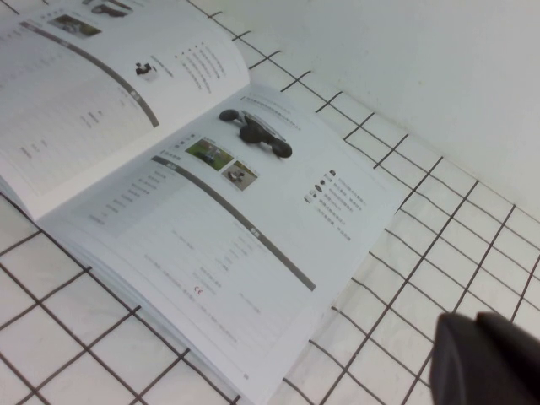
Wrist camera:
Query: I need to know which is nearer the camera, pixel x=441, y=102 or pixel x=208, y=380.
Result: pixel x=208, y=380
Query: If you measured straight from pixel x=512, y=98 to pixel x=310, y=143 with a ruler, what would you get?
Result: roughly 205 mm
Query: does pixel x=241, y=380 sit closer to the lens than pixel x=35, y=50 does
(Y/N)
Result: Y
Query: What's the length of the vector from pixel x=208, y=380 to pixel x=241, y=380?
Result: roughly 23 mm
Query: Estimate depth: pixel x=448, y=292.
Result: roughly 471 mm
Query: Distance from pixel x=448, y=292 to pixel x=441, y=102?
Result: roughly 212 mm
